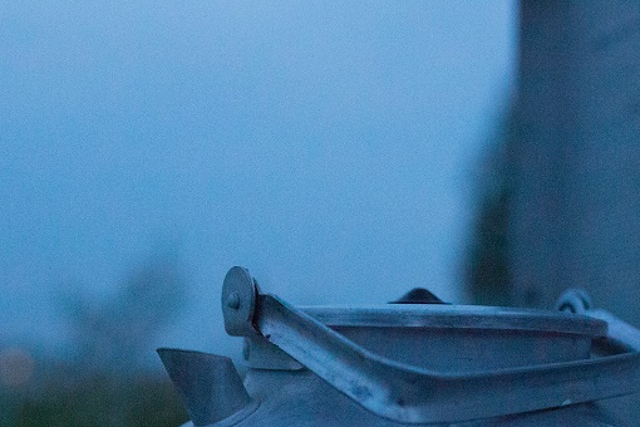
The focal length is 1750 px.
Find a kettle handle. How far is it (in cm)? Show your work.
Pixel: (422, 382)
Edge pixels: (230, 332), (630, 389)
Size in pixels = √((630 - 230)² + (389 - 332)²) = 404 px
True size ≈ 13.7 cm
Depth = focal length · true size / size in pixels = 1750 · 13.7 / 404 = 59.3 cm
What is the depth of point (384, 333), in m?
0.598
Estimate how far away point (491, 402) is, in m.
0.582
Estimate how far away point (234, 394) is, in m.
0.636
